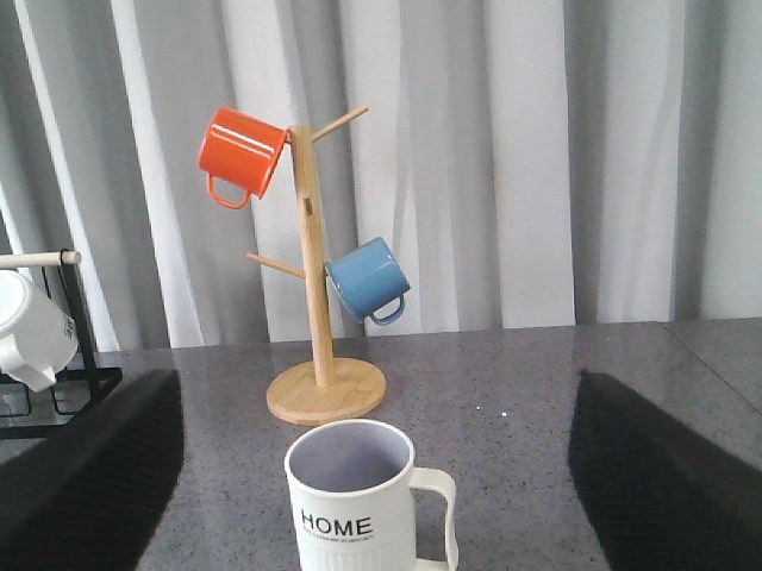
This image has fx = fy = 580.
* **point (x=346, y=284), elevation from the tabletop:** 13.2 centimeters
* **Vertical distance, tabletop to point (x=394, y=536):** 6.0 centimeters
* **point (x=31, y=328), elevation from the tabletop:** 11.7 centimeters
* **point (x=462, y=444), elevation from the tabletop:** 0.0 centimeters
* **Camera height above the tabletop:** 31.9 centimeters
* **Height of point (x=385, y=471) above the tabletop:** 6.2 centimeters
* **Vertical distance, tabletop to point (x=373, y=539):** 6.5 centimeters
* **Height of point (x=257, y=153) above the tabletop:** 27.0 centimeters
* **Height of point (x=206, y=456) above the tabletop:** 0.0 centimeters
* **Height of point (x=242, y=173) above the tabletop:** 25.1 centimeters
